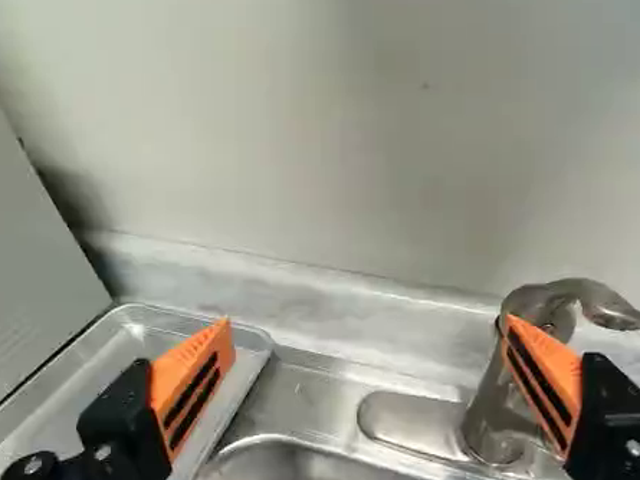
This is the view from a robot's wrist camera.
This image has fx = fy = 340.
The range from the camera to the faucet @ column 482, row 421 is 27.5 cm.
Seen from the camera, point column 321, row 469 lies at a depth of 34.8 cm.
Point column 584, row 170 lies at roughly 25.0 cm from the camera.
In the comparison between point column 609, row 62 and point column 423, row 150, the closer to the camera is point column 609, row 62.
